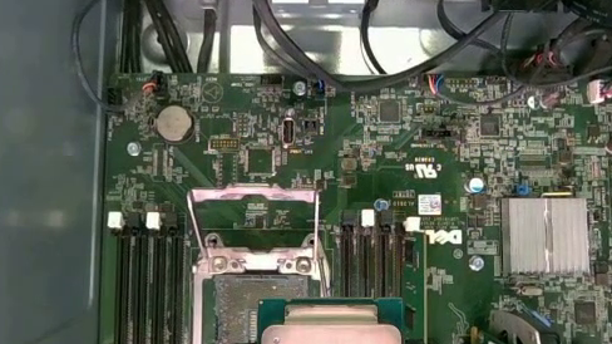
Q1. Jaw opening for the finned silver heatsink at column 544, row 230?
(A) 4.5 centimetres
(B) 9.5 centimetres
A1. A

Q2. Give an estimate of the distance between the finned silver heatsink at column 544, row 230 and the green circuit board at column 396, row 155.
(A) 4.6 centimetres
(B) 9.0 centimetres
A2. B

